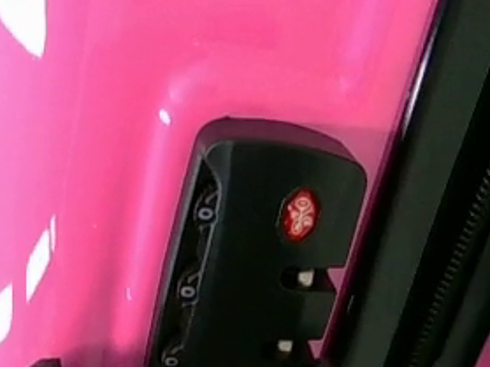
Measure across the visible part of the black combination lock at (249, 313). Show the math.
Actual span ~ 3.1 cm
Opposite edges: (165, 291), (321, 333)
Apparent span = sqrt((321 - 165)**2 + (333 - 291)**2) = 162 px
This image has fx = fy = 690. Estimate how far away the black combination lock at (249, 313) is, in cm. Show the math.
Depth = focal length * actual span / apparent span = 690 * 3.1 / 162 = 13.2 cm
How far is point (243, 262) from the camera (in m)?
0.125
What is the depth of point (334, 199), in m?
0.124
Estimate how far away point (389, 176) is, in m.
0.134
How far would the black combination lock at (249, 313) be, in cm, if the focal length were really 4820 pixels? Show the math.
Depth = focal length * actual span / apparent span = 4820 * 3.1 / 162 = 92.2 cm
